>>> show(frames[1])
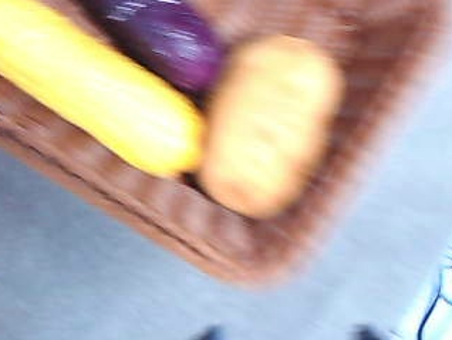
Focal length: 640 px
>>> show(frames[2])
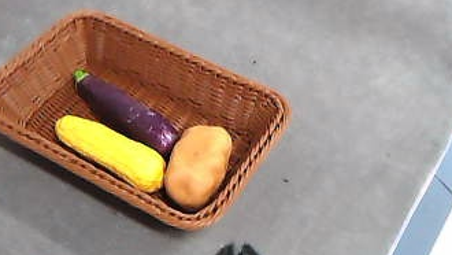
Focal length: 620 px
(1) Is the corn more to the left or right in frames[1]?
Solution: Left
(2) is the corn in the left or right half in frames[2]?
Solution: Left
